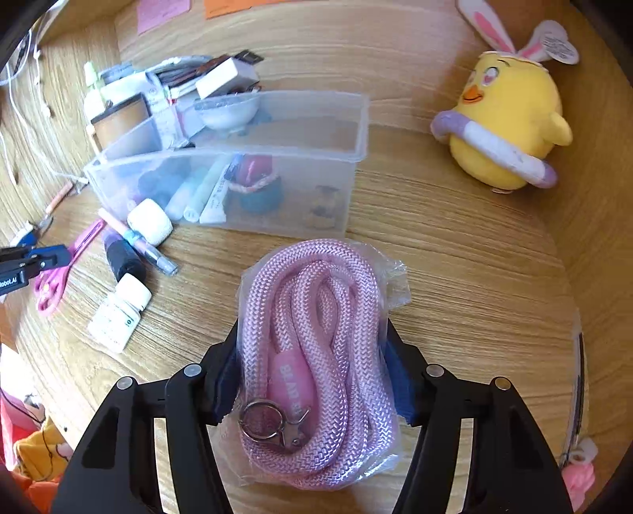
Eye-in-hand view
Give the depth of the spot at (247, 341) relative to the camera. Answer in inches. I'd say 3.7 inches.
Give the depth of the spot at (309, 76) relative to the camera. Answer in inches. I'd say 11.6 inches.
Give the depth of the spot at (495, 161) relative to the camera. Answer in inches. I'd say 6.3 inches.
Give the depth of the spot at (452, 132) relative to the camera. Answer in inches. I'd say 7.7 inches.
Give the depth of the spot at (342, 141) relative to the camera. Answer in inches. I'd say 10.1 inches.
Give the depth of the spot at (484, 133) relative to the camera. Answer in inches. I'd say 6.2 inches.
